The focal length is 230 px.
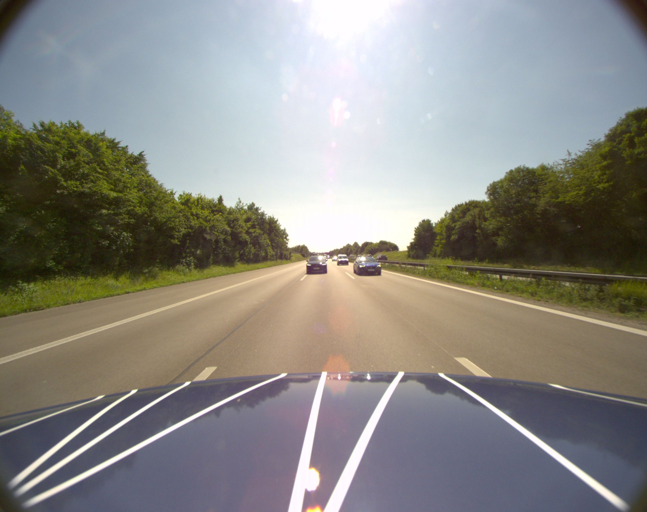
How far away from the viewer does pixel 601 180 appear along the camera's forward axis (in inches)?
877

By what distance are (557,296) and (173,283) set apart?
19.5 m

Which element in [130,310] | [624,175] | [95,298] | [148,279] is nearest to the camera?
[130,310]

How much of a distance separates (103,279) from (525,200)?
45965 mm

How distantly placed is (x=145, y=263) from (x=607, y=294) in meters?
25.1

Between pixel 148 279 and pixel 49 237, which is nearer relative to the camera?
pixel 49 237

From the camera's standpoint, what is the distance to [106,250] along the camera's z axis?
14976mm

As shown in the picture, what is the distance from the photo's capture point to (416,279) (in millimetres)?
14275

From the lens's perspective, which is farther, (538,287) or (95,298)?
(95,298)

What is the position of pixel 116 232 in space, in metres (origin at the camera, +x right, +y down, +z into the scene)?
(-14.28, -1.75, 15.56)

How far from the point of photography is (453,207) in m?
55.5

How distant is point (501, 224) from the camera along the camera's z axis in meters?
38.4

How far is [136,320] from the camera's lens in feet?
21.3

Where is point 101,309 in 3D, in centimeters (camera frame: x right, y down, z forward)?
(-804, 185, 820)

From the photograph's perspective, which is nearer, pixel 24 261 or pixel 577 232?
pixel 24 261

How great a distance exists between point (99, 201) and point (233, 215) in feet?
90.4

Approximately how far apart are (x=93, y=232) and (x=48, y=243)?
9.07 ft

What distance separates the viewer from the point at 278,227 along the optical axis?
68193mm

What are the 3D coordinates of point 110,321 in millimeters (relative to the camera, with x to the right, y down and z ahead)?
(-6190, 1811, 6563)

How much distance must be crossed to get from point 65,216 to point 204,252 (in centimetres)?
1311

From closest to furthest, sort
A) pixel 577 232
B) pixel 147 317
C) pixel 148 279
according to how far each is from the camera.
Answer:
pixel 147 317
pixel 148 279
pixel 577 232

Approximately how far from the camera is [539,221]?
1316 inches

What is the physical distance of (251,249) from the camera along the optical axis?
41.5 meters
